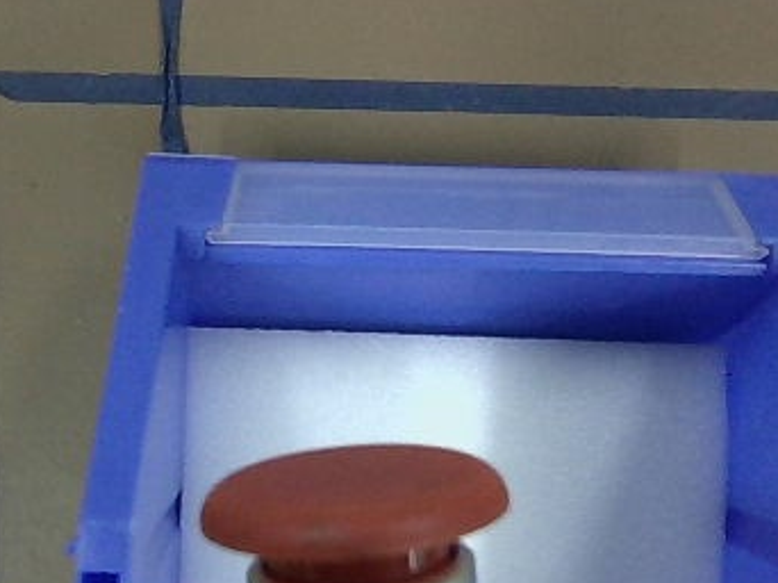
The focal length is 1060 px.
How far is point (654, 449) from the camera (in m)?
0.336
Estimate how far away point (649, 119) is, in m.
0.361
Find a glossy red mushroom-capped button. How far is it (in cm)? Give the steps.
Location: (340, 515)
Edge pixels: (211, 537), (506, 495)
Size in the image = sqrt((506 - 211)**2 + (537 - 495)**2) = 298 px
True size ~ 3.9 cm
Distance from the camera = focal length * true size / size in the image = 1060 * 3.9 / 298 = 13.9 cm
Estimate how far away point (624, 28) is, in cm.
35.9
